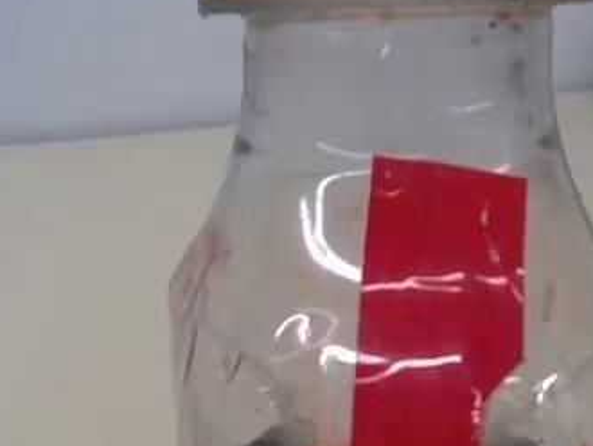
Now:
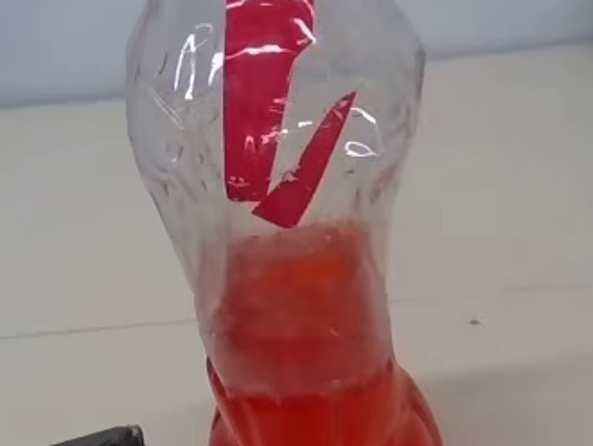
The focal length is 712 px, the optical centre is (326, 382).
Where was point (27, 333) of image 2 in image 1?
out of view
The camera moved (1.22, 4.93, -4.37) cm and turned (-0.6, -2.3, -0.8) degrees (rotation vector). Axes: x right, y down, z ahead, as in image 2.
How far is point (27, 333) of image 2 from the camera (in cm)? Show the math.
In image 1: out of view, so can't triangulate
Estimated depth ≈ 27.8 cm
